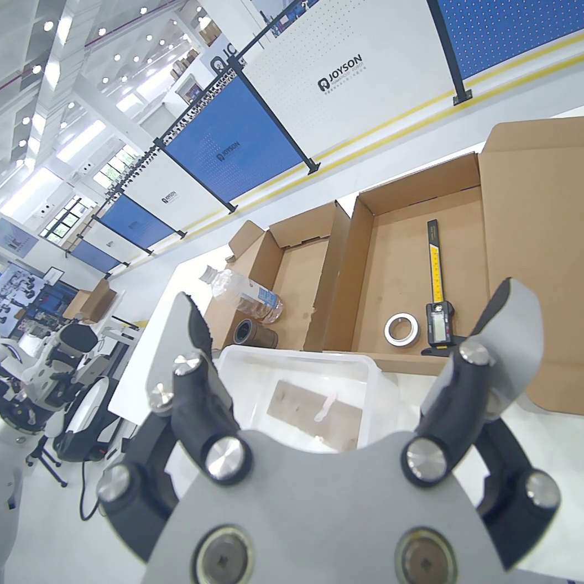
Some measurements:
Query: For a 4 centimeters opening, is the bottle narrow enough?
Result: no
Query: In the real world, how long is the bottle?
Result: That's around 17.3 centimeters.
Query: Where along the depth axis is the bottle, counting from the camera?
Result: It's 48.2 centimeters away.
